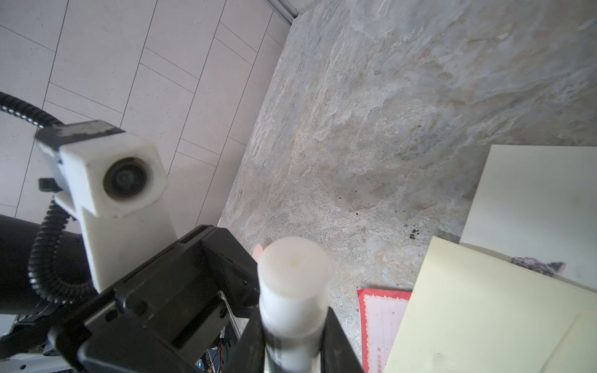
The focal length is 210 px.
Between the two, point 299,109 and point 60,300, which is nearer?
point 60,300

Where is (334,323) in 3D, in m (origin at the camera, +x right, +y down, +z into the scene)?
(0.018, 0.045, 0.082)

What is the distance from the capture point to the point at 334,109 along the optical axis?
378 millimetres

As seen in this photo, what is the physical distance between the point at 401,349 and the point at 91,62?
0.749 meters

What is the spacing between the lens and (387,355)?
0.226m

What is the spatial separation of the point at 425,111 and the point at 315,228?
212mm

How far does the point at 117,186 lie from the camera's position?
0.325ft

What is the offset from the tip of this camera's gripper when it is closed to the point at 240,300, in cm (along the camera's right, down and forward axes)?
(-3.3, 1.6, 5.6)

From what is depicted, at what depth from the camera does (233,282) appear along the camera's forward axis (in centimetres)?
14.5

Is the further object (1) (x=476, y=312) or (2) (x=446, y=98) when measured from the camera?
(2) (x=446, y=98)

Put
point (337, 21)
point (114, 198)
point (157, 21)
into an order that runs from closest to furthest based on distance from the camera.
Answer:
point (114, 198)
point (337, 21)
point (157, 21)

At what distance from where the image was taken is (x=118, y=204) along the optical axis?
10.0 centimetres

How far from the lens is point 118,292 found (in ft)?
0.373

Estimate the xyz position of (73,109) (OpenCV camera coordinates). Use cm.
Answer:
(-48.7, -19.7, 47.7)

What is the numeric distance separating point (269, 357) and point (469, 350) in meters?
0.202

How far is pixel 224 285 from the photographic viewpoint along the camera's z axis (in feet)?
0.498

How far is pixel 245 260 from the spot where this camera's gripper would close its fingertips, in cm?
4.7

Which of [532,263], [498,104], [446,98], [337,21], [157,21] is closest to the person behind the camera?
[532,263]

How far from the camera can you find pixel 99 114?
50.1 centimetres

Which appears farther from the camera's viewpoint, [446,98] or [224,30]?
[224,30]

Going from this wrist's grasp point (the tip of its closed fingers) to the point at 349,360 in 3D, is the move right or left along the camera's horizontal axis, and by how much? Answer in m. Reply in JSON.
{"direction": "right", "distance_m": 0.020}

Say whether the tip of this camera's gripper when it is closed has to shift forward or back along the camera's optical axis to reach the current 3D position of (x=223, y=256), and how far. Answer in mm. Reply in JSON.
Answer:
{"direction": "forward", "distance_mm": 39}

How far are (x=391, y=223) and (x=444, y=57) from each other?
199mm

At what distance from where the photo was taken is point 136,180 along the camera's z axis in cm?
10.5

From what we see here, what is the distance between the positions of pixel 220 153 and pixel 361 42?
0.474 m

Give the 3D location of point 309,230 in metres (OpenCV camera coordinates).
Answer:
(0.036, 0.047, 0.357)

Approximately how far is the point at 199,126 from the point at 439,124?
0.588m
